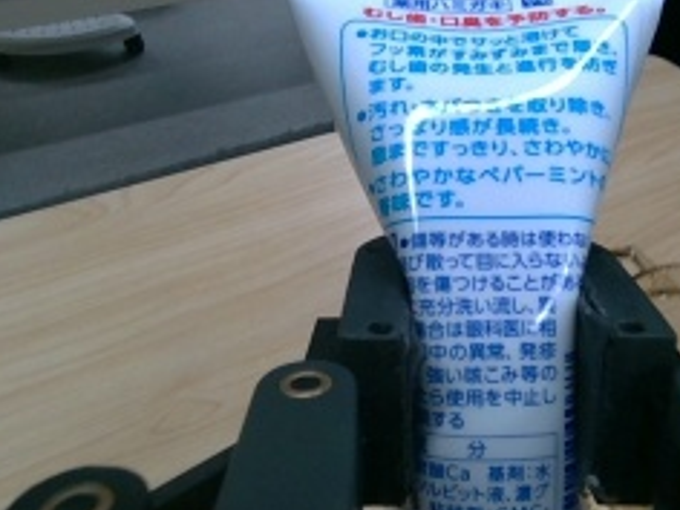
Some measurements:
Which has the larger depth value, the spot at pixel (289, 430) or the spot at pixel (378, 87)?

the spot at pixel (378, 87)

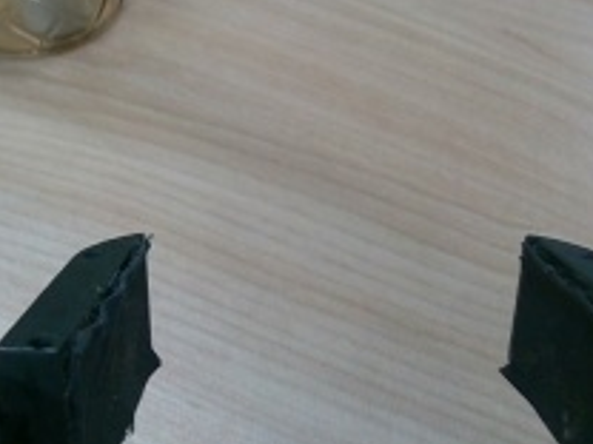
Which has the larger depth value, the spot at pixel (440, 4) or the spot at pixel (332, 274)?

the spot at pixel (440, 4)

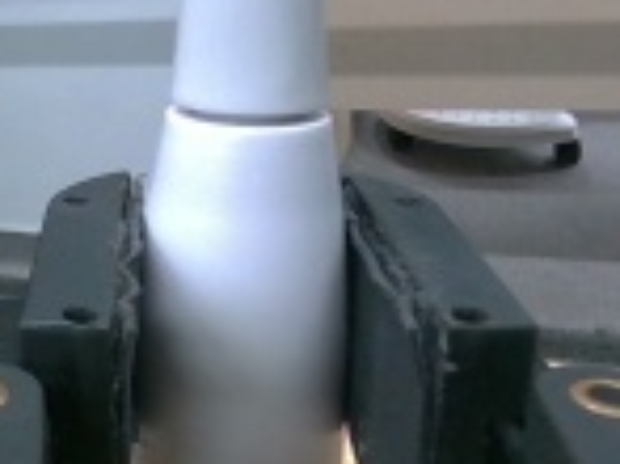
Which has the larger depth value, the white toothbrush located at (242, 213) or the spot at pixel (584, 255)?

the spot at pixel (584, 255)

